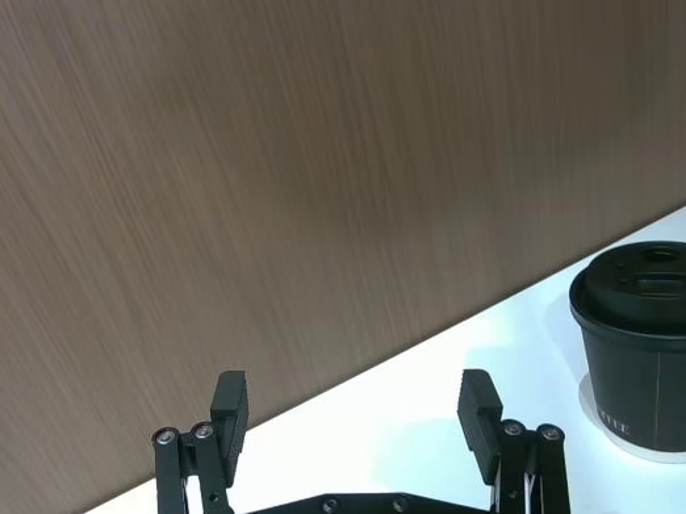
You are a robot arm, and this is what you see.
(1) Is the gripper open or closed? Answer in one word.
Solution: Open
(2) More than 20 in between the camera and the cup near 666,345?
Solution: no
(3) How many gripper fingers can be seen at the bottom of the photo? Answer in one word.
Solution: Two
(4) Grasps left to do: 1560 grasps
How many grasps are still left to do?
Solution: There are 1560 grasps left to do.
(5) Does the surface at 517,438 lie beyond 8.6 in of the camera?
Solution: no
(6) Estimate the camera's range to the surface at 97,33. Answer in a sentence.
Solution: It's about 11.8 in away.
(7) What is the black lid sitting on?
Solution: A dark cup
